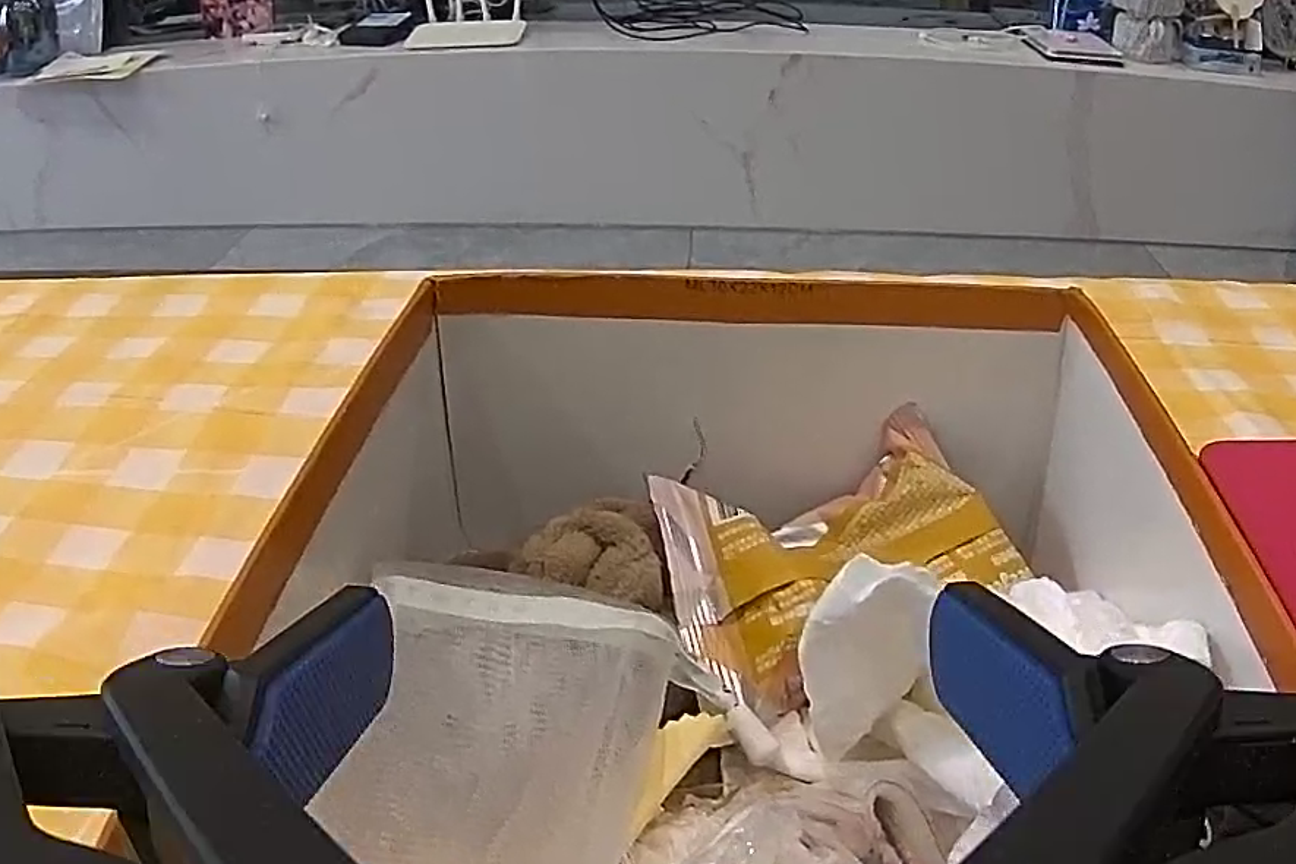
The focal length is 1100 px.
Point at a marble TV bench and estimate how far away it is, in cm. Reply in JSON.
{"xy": [539, 142], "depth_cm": 169.8}
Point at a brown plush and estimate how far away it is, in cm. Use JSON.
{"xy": [590, 545], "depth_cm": 30.0}
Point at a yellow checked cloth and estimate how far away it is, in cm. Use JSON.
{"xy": [41, 421], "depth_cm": 46.0}
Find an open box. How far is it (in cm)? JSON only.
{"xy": [754, 299], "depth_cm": 33.4}
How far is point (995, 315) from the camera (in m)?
0.329
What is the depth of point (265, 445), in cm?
44.4
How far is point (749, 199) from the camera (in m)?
1.721
